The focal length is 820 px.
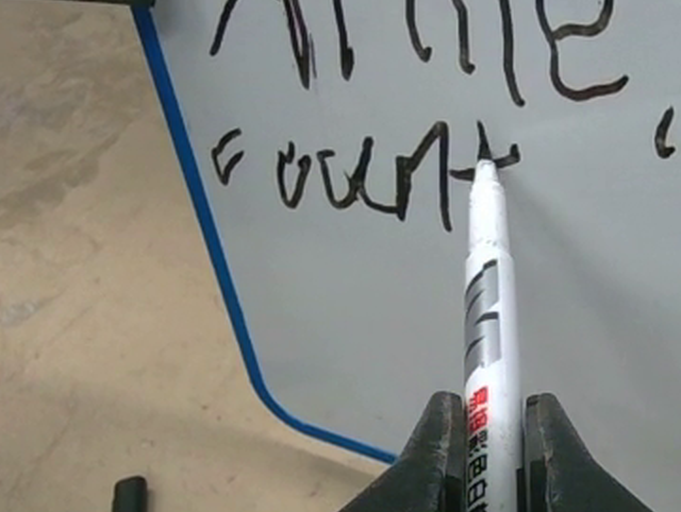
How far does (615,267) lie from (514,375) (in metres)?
0.057

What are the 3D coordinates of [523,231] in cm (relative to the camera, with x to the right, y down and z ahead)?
(4.4, -0.6, 19.2)

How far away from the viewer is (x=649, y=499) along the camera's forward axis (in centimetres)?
21.9

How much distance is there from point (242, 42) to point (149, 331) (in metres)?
0.197

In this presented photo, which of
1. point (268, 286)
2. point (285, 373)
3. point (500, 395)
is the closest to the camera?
point (500, 395)

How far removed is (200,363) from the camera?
35.8 cm

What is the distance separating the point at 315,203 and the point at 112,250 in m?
0.213

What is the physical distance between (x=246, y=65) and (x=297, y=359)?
0.101 m

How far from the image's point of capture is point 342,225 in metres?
0.227

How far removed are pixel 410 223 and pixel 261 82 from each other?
0.050 metres

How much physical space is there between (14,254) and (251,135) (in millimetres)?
250

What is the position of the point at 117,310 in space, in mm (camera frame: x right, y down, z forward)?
(-97, 25, 391)

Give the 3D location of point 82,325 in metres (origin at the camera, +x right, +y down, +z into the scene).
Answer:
(-0.112, 0.032, 0.393)

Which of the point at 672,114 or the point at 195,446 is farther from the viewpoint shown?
the point at 195,446

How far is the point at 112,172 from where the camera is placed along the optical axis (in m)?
0.451

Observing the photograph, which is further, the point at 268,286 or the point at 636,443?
the point at 268,286

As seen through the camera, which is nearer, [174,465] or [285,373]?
[285,373]

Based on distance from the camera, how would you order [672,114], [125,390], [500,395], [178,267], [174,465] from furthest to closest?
[178,267]
[125,390]
[174,465]
[672,114]
[500,395]

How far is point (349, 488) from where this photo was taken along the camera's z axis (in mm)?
300

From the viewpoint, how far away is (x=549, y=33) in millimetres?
161

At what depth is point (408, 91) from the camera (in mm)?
189

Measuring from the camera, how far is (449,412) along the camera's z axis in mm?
129

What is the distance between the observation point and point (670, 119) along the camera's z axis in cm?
15.6
